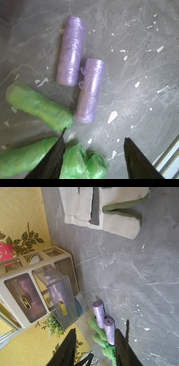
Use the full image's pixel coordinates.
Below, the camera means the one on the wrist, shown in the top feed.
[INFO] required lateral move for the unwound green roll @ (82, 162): Left
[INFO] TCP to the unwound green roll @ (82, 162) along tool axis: 3 cm
